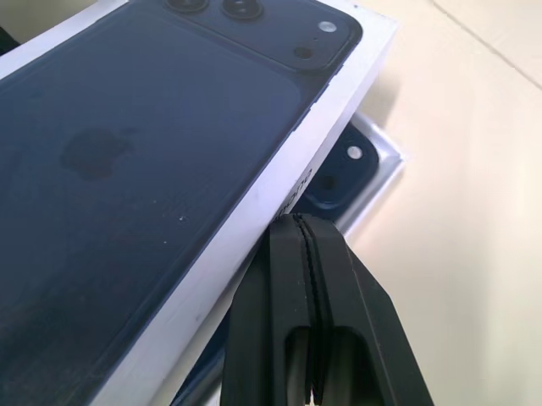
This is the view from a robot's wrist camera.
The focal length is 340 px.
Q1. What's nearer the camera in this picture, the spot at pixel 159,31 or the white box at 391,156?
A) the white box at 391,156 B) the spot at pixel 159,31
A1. B) the spot at pixel 159,31

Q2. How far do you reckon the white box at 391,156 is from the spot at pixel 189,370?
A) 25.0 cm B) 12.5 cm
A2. B) 12.5 cm

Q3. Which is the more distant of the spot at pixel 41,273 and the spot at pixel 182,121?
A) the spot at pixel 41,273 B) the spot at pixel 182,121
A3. B) the spot at pixel 182,121

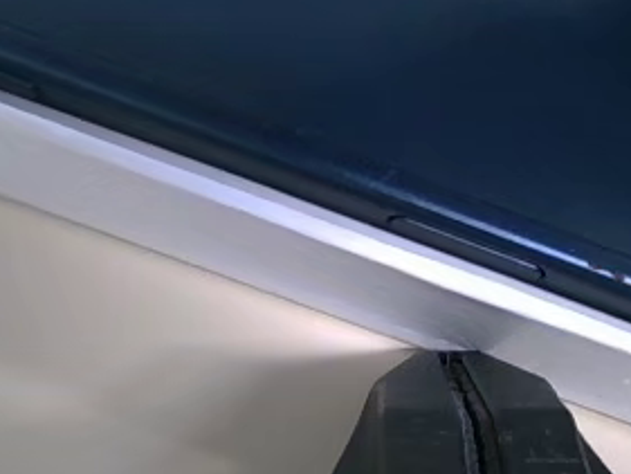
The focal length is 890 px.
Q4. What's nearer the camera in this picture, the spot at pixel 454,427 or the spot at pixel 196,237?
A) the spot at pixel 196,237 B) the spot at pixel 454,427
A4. B) the spot at pixel 454,427

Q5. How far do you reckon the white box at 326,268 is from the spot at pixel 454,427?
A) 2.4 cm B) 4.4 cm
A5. A) 2.4 cm

